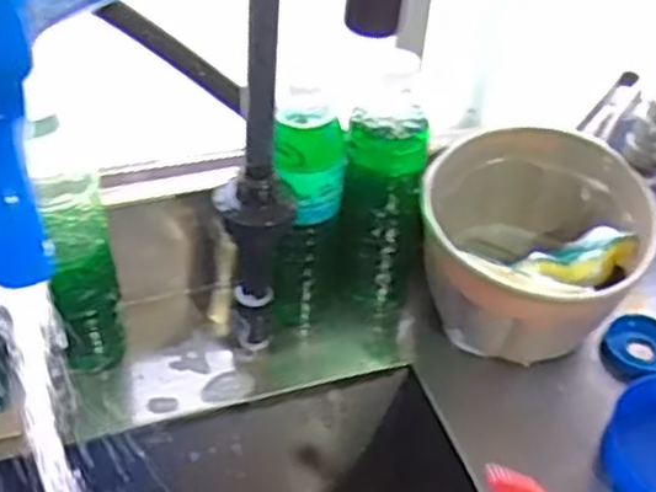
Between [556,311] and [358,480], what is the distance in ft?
1.23

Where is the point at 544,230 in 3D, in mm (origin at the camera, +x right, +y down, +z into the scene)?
(179, -13, 739)

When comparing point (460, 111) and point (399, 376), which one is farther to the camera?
point (460, 111)

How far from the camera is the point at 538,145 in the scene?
2.282ft

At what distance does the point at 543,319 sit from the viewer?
0.61 m

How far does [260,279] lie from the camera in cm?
62.5

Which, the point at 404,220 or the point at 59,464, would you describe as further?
the point at 404,220

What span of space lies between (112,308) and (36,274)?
1.203 feet

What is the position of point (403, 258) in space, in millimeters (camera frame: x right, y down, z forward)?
(58, 10, 689)

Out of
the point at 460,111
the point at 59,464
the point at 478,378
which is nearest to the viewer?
the point at 59,464

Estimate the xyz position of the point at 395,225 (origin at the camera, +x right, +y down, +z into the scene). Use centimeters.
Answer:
(5.0, -1.5, 66.0)

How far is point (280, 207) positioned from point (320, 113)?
6.9cm

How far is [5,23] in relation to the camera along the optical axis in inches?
9.59

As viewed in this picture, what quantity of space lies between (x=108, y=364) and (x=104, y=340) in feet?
0.07

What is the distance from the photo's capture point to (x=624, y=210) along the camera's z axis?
68.5 centimetres

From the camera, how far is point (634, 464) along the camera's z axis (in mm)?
578

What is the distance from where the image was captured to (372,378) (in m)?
0.67

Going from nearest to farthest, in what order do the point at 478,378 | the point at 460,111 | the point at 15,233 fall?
the point at 15,233, the point at 478,378, the point at 460,111

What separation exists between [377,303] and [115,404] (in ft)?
0.71

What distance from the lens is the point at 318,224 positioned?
0.64m

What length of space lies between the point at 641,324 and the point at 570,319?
12.4 centimetres

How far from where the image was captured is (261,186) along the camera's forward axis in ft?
1.82

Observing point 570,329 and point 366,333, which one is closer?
point 570,329
